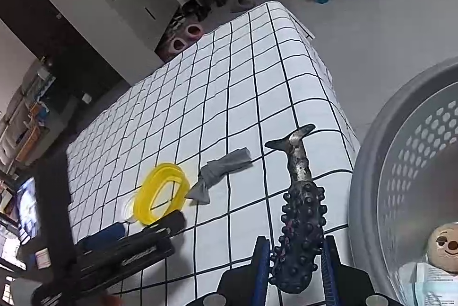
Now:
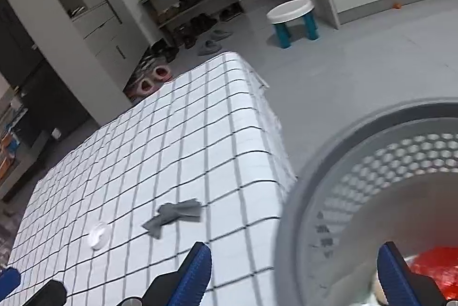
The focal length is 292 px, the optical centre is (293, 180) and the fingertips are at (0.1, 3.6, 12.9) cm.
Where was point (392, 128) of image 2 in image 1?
out of view
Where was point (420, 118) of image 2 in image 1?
out of view
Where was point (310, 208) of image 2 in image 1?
[386, 160]
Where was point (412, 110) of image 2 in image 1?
out of view
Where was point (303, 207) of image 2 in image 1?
[380, 159]
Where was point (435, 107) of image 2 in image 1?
out of view
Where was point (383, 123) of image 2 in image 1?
[456, 74]
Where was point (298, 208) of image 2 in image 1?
[375, 160]
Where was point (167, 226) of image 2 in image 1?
[215, 185]
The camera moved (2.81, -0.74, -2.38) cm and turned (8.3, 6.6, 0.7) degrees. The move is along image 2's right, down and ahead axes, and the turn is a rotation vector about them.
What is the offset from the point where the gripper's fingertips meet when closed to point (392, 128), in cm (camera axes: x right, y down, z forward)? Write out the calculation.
In image 1: out of view, so can't triangulate
Depth by eye ≈ 25.3 cm
Right of the camera ≈ 9.0 cm
Down from the camera ≈ -4.7 cm
From the fingertips = (right, down, depth) − fingertips = (9.0, -4.7, 25.3) − (0.1, 3.6, 12.9) = (8.9, -8.3, 12.4) cm
Between the fingers? no
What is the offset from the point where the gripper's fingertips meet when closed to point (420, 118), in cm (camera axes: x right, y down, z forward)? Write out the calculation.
In image 1: out of view, so can't triangulate
Depth by eye ≈ 24.7 cm
Right of the camera ≈ 11.7 cm
Down from the camera ≈ -5.8 cm
From the fingertips = (right, down, depth) − fingertips = (11.7, -5.8, 24.7) − (0.1, 3.6, 12.9) = (11.6, -9.4, 11.8) cm
Between the fingers? no
